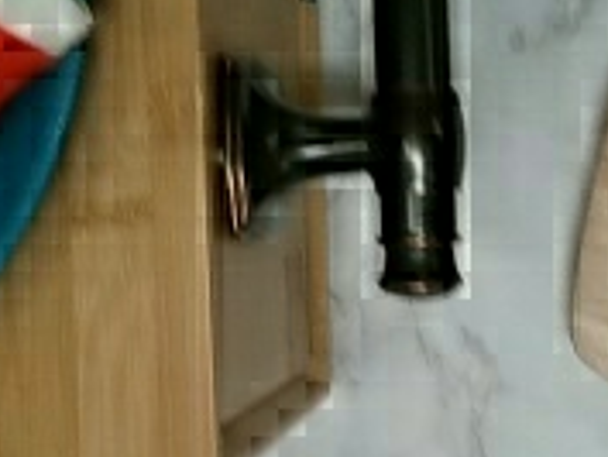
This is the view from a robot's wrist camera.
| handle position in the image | (410,97) |
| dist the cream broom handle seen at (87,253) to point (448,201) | cream broom handle not visible |
